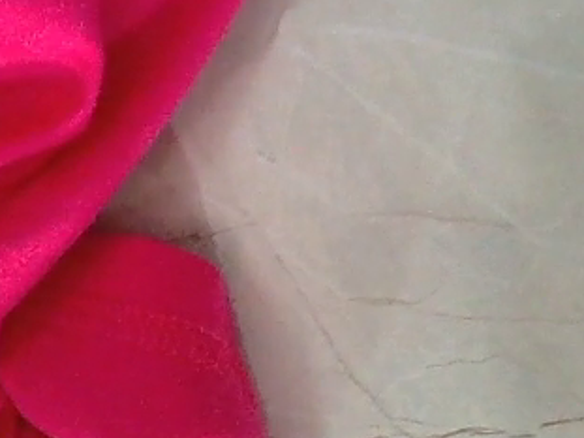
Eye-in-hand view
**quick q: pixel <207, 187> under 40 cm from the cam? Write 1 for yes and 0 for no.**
1

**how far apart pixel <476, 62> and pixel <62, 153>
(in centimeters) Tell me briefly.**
The 3D distance between pixel <476, 62> and pixel <62, 153> comes to 7.6 cm.

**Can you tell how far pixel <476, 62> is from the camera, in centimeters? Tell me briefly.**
The camera's distance to pixel <476, 62> comes out to 13.1 cm.

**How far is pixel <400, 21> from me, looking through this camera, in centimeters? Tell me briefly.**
The depth of pixel <400, 21> is 13.4 cm.

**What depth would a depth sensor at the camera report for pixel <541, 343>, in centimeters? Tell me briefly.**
In camera coordinates, pixel <541, 343> has a depth of 13.4 cm.

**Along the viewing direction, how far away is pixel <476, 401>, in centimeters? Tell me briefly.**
Measured from the camera, pixel <476, 401> is 13.9 cm away.

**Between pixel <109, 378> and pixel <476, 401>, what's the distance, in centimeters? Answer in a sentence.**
Taking depth into account, pixel <109, 378> and pixel <476, 401> are 6.9 cm apart.

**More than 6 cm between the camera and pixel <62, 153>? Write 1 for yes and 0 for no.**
1

